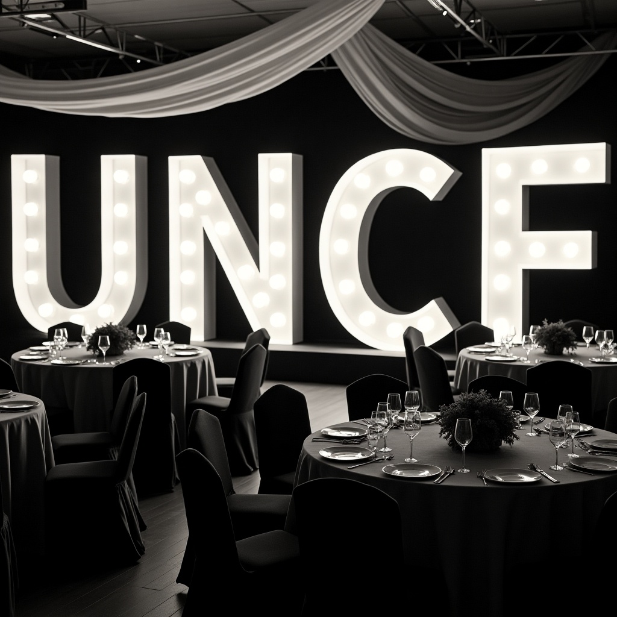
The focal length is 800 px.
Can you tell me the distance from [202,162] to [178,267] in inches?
54.4

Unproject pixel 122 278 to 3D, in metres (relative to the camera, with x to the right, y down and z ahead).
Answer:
(-2.47, -0.40, 10.59)

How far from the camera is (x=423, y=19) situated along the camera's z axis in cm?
873

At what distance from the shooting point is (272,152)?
10.4 metres

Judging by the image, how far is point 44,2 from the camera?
6574 millimetres

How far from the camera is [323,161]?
1016cm

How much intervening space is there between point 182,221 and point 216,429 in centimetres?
668

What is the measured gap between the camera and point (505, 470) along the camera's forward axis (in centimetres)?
323

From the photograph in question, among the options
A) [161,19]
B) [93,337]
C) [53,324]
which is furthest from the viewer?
[53,324]

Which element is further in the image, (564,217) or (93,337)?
(564,217)

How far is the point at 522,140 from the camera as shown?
916 centimetres

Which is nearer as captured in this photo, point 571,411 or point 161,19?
point 571,411

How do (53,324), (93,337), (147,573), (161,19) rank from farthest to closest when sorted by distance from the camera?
(53,324), (161,19), (93,337), (147,573)

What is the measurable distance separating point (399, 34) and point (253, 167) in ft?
8.20

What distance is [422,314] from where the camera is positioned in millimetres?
9180

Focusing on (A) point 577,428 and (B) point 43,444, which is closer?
(A) point 577,428

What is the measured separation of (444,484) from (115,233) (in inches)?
328

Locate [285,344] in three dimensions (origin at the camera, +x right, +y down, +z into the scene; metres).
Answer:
(-0.29, 0.45, 9.94)

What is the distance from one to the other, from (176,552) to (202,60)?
3251mm

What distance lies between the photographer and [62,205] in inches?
451

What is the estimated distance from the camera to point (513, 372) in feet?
20.2

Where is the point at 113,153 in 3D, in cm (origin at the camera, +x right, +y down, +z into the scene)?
(-271, -215, 1109)

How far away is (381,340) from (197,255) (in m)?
2.65
